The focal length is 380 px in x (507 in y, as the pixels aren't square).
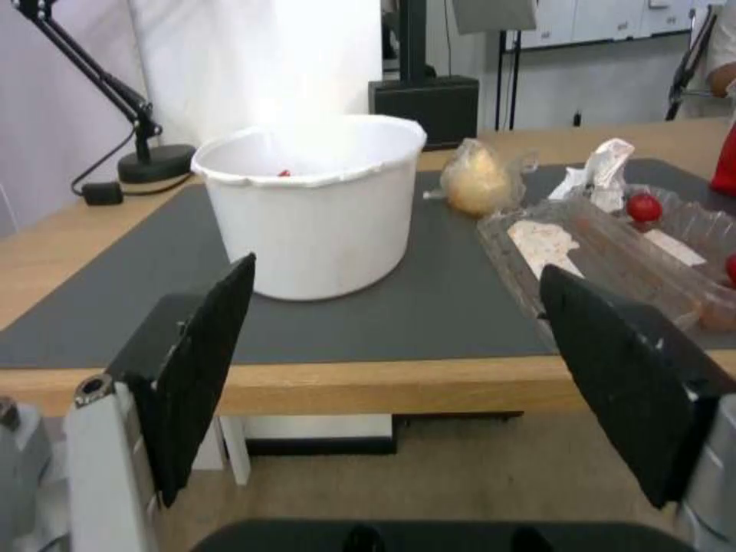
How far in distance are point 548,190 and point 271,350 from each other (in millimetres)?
413

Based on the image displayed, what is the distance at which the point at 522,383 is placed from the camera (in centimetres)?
25.2

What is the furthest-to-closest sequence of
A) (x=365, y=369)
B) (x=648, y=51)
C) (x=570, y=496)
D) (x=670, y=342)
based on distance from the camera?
(x=648, y=51) > (x=570, y=496) > (x=365, y=369) > (x=670, y=342)

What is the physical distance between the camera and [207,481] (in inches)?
45.67

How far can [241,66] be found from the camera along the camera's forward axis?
0.83 meters

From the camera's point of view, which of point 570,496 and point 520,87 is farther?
point 520,87

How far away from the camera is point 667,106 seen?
9.316 feet

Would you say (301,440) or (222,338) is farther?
(301,440)

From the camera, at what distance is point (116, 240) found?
46.2 cm

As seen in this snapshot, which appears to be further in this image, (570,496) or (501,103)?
(501,103)

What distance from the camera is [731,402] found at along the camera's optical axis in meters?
0.07

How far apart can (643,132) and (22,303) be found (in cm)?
101.6

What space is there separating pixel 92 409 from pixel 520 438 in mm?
1321

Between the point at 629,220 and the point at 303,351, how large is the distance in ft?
1.18

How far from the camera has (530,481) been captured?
1094mm

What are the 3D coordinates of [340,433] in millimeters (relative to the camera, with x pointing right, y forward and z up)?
(-87, 1199, -374)

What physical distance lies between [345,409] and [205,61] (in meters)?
0.79

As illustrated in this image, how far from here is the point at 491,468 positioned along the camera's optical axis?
1137 mm

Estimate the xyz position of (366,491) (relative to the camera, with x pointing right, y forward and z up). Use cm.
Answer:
(-0.3, 110.6, -47.6)

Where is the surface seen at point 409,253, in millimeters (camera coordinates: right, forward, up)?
(44, 397, 20)

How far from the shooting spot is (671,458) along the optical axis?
0.248ft

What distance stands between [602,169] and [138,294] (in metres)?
0.53

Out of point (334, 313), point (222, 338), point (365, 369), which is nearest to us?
point (222, 338)
